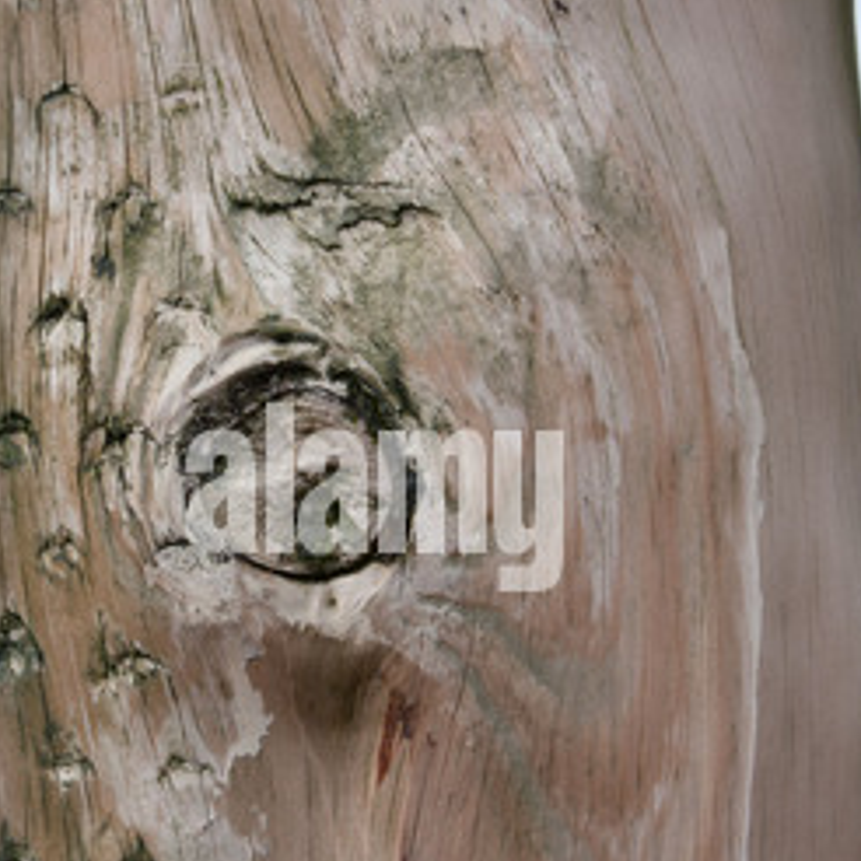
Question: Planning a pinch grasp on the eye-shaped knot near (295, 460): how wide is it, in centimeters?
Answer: Looks like 6.0 cm.

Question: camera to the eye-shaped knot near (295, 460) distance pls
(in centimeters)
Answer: Depth: 67.9 cm.

